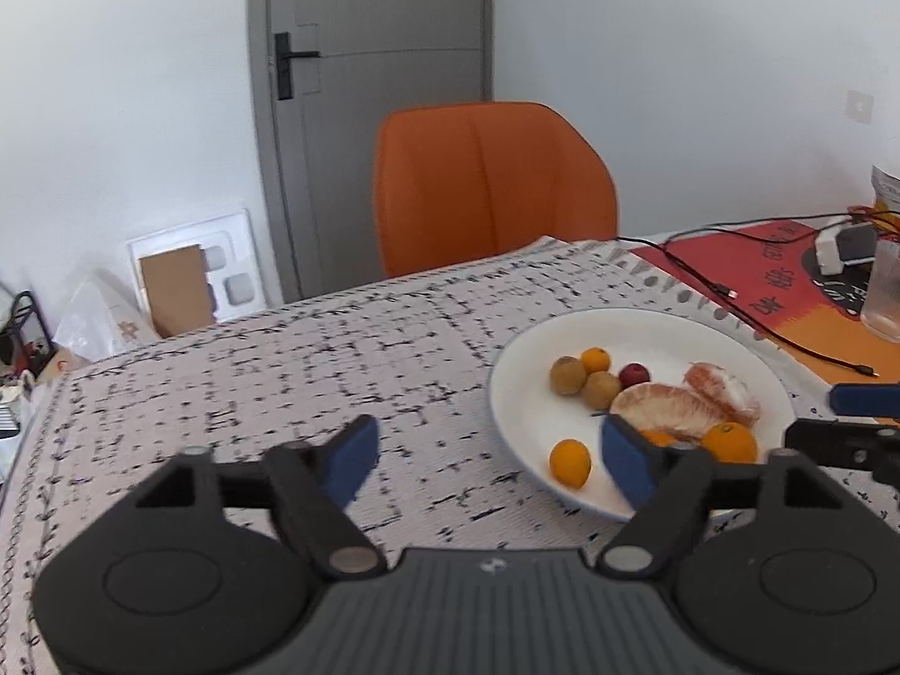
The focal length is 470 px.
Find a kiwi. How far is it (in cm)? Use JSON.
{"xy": [567, 376], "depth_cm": 31.8}
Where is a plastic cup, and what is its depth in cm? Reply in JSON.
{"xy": [889, 313], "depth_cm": 39.7}
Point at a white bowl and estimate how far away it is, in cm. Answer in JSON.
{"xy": [533, 418], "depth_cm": 29.5}
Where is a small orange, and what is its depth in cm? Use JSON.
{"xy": [728, 441], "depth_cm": 24.1}
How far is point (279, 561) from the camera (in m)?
0.06
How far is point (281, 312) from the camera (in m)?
0.44
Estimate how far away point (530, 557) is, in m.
0.06
